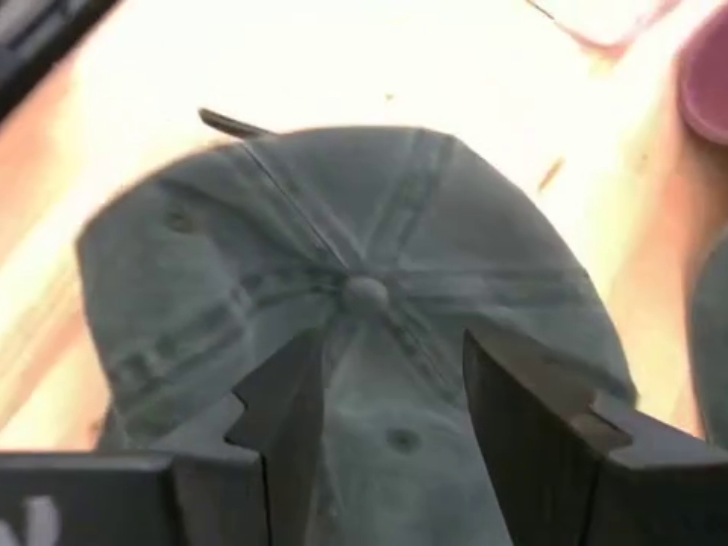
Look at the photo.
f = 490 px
[request] I'd like the distance from the camera to the spot at (516, 392). Give it in m. Just the number.
[reply] 0.079
[request] I'd like the distance from the camera to the spot at (144, 199). Give it in m. Just the number.
[reply] 0.156
[request] I'd like the distance from the camera to the spot at (211, 287). Give it in m. Just the number.
[reply] 0.153
[request] I'd like the distance from the camera to the spot at (668, 410). Give it in m. Just the number.
[reply] 0.230
[request] I'd like the distance from the camera to the spot at (140, 93). Give it in m. Just the number.
[reply] 0.231
[request] I'd like the distance from the camera to the spot at (398, 436). Give it in m. Just the number.
[reply] 0.157
[request] Give me the range from the camera to the spot at (260, 319). Give it in m. Just the number.
[reply] 0.156
